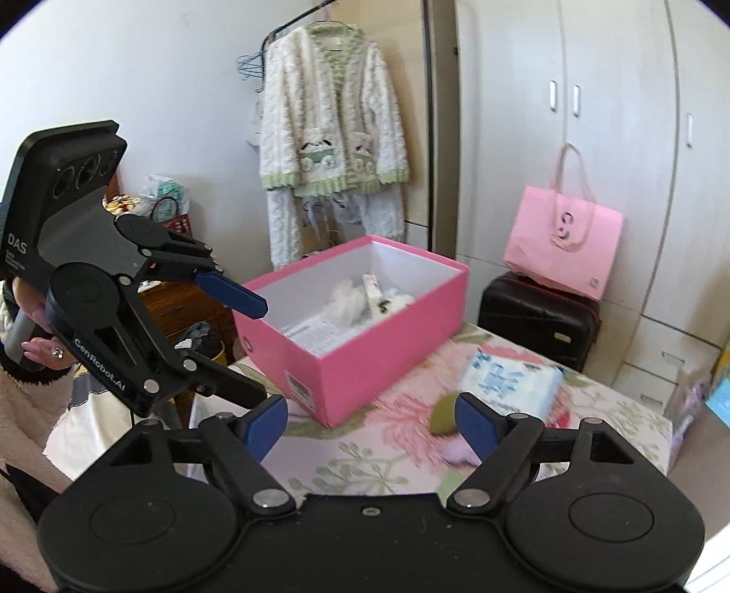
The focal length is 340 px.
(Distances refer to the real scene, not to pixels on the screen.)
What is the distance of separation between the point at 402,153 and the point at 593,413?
1.089m

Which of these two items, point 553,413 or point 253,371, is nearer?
point 553,413

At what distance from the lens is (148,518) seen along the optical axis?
0.044 metres

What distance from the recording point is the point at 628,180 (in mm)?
689

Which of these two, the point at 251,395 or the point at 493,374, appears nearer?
the point at 251,395

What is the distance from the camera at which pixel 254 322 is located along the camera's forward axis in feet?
1.312

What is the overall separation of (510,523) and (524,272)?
3.238 feet

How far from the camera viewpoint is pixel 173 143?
1.181 metres

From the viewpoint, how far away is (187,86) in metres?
1.086

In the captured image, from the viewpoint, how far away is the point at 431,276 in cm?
53.6

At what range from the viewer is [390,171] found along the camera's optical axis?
1.168m

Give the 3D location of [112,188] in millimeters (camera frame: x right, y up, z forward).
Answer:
(-1081, 569, 1043)

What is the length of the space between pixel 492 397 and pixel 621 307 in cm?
83.9

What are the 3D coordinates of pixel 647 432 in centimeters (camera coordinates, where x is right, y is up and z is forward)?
(37.5, -14.8, 32.7)

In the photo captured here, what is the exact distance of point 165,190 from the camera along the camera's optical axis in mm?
1167

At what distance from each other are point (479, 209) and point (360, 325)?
74.8 cm

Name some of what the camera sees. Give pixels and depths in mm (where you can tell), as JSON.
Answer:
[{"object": "fleecy robe", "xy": [329, 137], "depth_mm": 1006}, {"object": "pink box", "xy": [379, 347], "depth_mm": 376}, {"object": "white panda plush", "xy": [395, 304]}, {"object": "blue-white tissue pack", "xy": [511, 381], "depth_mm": 357}]

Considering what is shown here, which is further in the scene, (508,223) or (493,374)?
(508,223)
